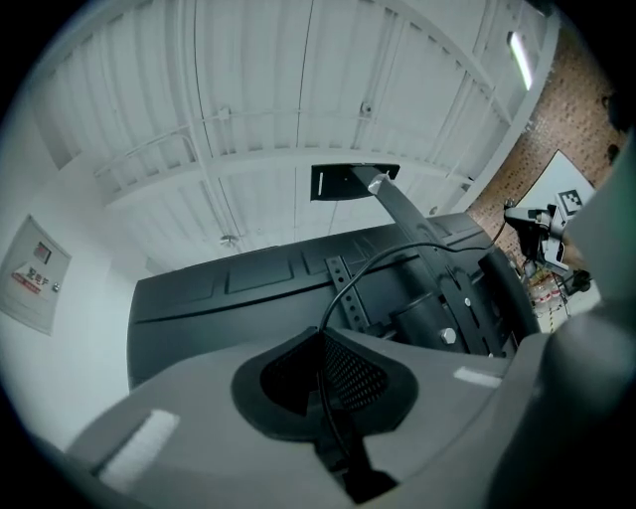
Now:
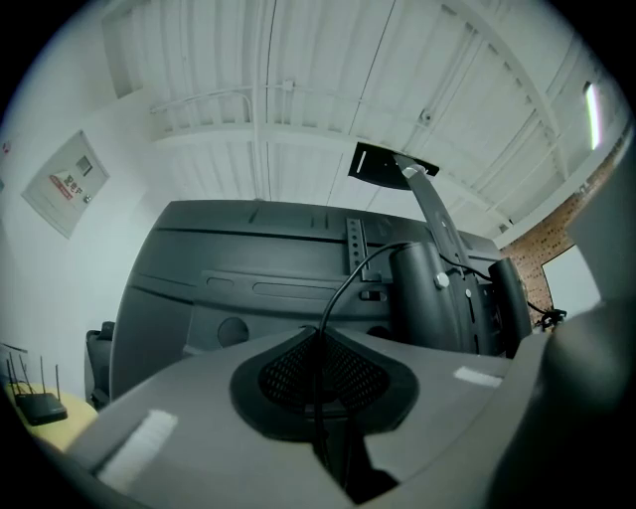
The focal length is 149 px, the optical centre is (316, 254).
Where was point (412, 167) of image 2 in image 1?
[376, 179]
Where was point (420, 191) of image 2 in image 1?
[390, 203]
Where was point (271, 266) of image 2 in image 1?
[266, 337]
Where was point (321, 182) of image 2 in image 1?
[283, 200]
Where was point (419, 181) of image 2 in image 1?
[386, 192]
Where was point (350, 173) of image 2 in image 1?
[312, 197]
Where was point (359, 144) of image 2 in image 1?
[314, 167]
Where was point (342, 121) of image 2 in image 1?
[287, 136]
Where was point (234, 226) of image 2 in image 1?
[210, 301]
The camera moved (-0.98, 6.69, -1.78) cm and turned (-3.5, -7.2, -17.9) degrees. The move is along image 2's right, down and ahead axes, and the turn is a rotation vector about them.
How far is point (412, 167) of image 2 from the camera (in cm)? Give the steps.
Same point in image 1: (376, 179)
Lens distortion: too large to triangulate
Estimated depth ≈ 26.8 cm
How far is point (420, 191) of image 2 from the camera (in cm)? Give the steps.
Same point in image 1: (390, 203)
Lens distortion: too large to triangulate
Estimated depth ≈ 24.0 cm
